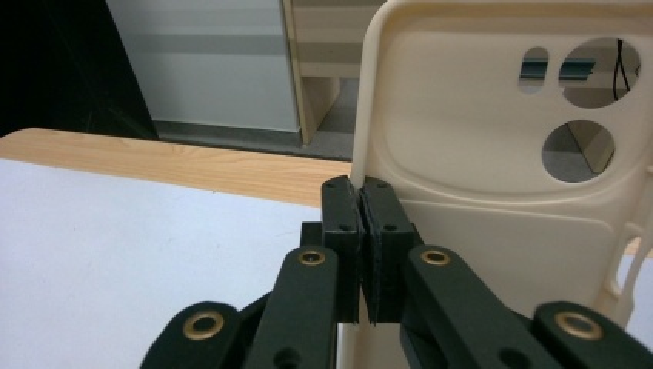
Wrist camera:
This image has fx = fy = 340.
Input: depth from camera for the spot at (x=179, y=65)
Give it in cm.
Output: Looks like 147.1 cm.
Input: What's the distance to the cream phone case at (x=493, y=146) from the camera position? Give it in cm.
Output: Depth: 12.6 cm.
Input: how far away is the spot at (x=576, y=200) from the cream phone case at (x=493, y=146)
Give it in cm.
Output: approx 3.6 cm
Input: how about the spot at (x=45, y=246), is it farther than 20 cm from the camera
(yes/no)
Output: Yes
